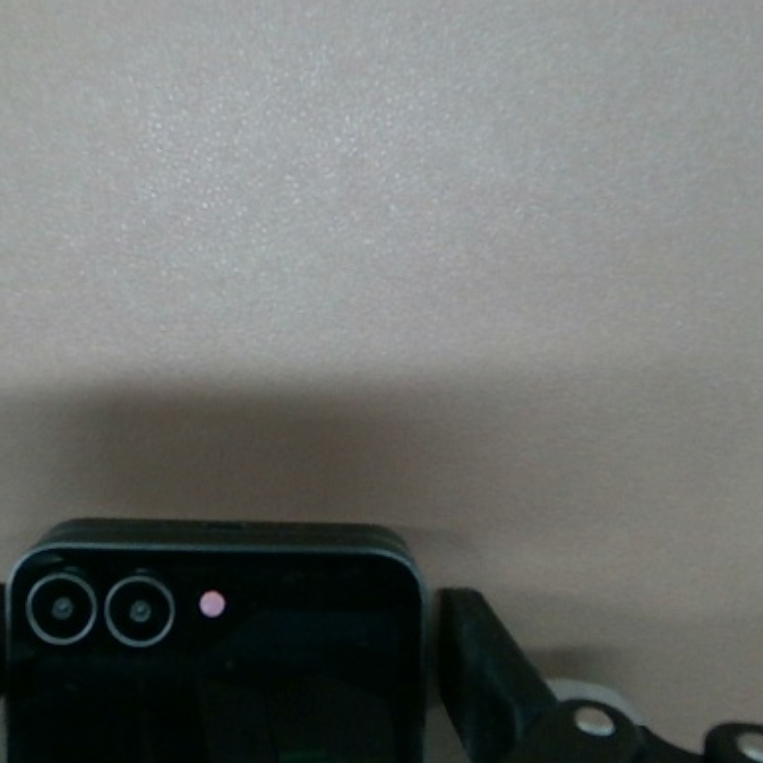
Is the small squarish black phone @ x=183, y=649 less than 0.02 meters from where the fingers end? Write 1 for yes and 0 for no. Answer: 0
